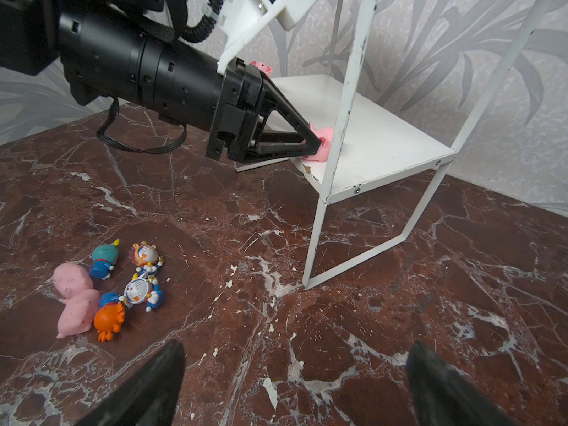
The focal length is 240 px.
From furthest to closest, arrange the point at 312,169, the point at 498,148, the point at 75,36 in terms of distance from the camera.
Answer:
the point at 498,148 → the point at 312,169 → the point at 75,36

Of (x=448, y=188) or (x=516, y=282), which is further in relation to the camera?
(x=448, y=188)

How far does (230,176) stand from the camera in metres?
0.500

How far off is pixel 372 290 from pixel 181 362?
0.302 m

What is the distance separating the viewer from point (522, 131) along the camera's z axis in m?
0.482

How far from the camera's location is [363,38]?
143mm

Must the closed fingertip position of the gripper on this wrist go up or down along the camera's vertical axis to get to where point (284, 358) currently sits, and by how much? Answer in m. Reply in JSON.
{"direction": "down", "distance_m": 0.106}

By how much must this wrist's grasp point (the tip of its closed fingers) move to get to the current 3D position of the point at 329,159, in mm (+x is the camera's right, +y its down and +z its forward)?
(36, -93, 108)

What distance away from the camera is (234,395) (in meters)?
0.251

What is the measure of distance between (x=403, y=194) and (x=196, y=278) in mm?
423

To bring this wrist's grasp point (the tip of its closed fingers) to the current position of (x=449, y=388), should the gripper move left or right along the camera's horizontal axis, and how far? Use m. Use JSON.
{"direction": "right", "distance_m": 0.045}

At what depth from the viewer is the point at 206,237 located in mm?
391

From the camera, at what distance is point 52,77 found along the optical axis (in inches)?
23.62

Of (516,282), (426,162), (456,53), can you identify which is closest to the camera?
(426,162)

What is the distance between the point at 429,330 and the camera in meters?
0.306

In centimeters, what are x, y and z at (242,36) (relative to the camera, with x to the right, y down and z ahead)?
(-2.9, -11.9, 17.4)

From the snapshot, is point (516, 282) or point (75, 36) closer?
point (75, 36)

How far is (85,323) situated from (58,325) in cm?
2.3

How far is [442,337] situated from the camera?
30.2cm

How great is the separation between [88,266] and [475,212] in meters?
0.673

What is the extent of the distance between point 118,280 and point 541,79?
777 millimetres

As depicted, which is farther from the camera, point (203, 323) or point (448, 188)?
point (448, 188)

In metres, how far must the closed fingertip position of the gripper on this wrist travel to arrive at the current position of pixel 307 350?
0.217

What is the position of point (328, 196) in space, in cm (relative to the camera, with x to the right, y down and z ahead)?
(4.1, -1.4, 22.1)

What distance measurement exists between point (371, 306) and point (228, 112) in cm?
28.8

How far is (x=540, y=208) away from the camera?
1.613ft

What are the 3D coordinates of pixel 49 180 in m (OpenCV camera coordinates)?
(-0.432, -0.056, 0.459)
